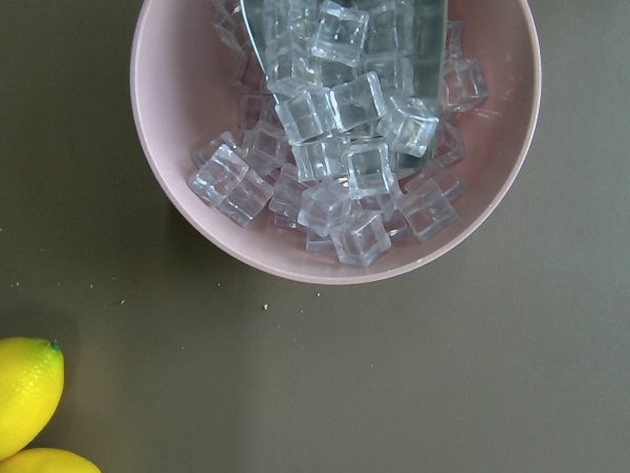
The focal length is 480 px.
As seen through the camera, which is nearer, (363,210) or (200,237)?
(363,210)

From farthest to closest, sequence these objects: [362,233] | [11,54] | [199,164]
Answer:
[11,54]
[199,164]
[362,233]

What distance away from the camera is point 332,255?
27.4cm

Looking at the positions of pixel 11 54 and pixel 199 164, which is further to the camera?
pixel 11 54

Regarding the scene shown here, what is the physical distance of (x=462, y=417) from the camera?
1.120 ft

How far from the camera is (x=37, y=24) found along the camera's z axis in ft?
1.09

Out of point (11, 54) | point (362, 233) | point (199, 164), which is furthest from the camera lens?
point (11, 54)

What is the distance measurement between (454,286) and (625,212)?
0.13 meters

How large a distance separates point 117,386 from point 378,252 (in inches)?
8.37

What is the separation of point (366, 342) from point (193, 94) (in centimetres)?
19.9

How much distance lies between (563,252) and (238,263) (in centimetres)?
22.7

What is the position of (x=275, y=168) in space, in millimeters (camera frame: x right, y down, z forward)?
(-23, -39, 280)

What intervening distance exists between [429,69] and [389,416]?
232mm

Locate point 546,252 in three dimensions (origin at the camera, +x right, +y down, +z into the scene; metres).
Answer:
(0.162, 0.011, 0.339)

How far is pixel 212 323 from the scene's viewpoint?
33.9 cm

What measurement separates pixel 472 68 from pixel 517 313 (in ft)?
0.56

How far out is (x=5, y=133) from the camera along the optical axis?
335mm

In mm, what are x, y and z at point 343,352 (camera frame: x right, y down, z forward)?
(20, 82, 340)

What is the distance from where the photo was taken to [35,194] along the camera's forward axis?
336 mm

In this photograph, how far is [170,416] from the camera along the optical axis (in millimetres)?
340

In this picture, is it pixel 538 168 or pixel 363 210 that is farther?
pixel 538 168

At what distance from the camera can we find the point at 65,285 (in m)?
0.34

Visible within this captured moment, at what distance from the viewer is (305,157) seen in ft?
0.83
